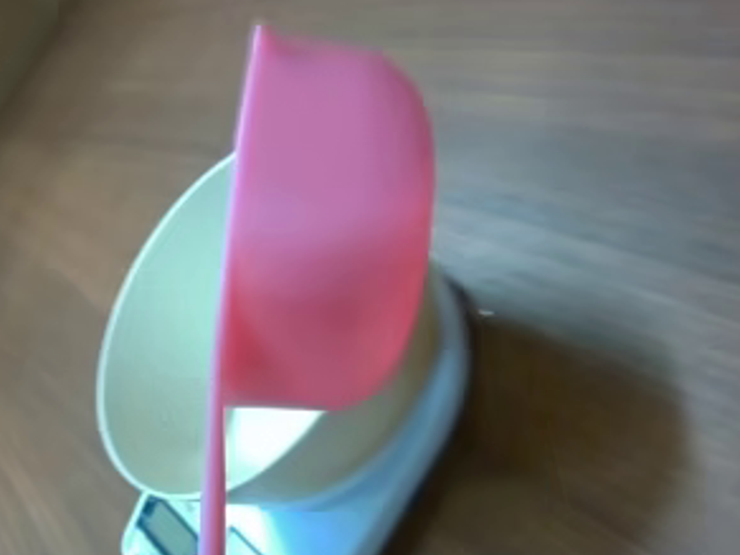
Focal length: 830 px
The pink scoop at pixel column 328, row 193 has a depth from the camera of 131 mm.
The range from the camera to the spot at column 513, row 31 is 467 mm.
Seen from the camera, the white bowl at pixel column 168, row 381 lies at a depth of 396 mm.
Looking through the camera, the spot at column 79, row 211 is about 712 mm away.
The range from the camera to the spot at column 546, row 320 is 370 mm.
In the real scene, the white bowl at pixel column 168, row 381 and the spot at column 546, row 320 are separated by 177 mm, point to point.
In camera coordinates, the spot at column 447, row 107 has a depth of 470 mm.
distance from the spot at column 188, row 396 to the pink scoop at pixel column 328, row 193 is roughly 290 mm
